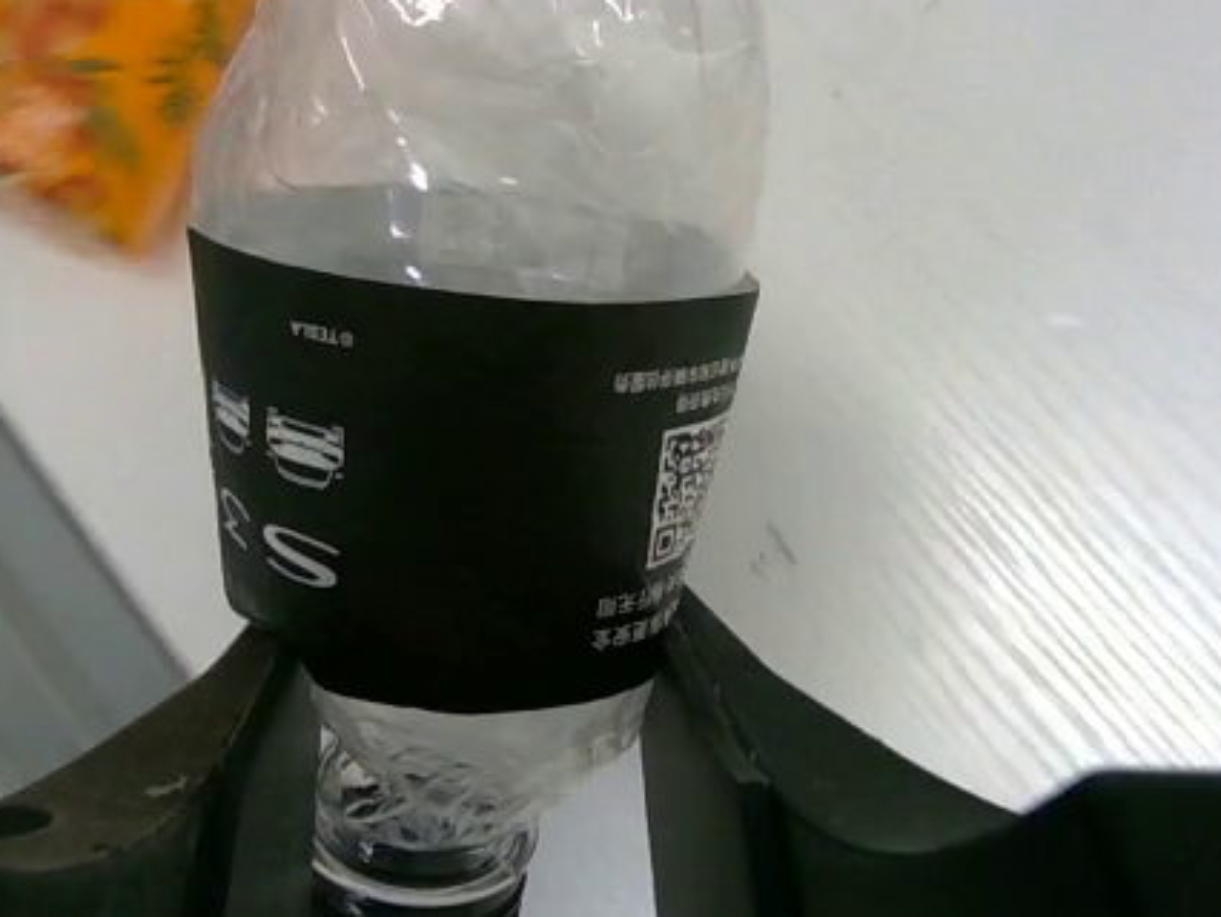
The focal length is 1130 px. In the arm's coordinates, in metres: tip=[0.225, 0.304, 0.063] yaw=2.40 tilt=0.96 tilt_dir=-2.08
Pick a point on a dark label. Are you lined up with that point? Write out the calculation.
Dark label: pixel (462, 482)
Going straight down, the gripper lands at: (483, 611)
Gap right in the picture: about 0.010 m
Gap up in the picture: about 0.016 m
Picture right, in the arm's axes = (cos(yaw), sin(yaw)) = (cos(2.40), sin(2.40)) = (-0.737, 0.675)
Picture up, in the arm's axes = (-sin(yaw), cos(yaw)) = (-0.675, -0.737)
Move = gap right * picture right + gap up * picture up = 0.010 * (-0.737, 0.675) + 0.016 * (-0.675, -0.737) = (-0.018, -0.005) m
New position = tip + move = (0.225, 0.304) + (-0.018, -0.005) = (0.207, 0.299) m
Distance to move = sqrt((-0.018)^2 + (-0.005)^2) = 0.019 m
Lined up (within 0.02 m)? 0.019 < 0.02, so yes
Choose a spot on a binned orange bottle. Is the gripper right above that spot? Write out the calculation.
Binned orange bottle: pixel (47, 41)
Going straight down, the gripper lands at: (483, 611)
Gap right in the picture: about -0.089 m
Gap up in the picture: about 0.100 m
Picture right, in the arm's axes = (cos(yaw), sin(yaw)) = (cos(2.40), sin(2.40)) = (-0.737, 0.675)
Picture up, in the arm's axes = (-sin(yaw), cos(yaw)) = (-0.675, -0.737)
Move = gap right * picture right + gap up * picture up = -0.089 * (-0.737, 0.675) + 0.100 * (-0.675, -0.737) = (-0.002, -0.134) m
New position = tip + move = (0.225, 0.304) + (-0.002, -0.134) = (0.223, 0.170) m
Distance to move = sqrt((-0.002)^2 + (-0.134)^2) = 0.134 m
Lined up (within 0.02 m)? 0.134 >= 0.02, so no
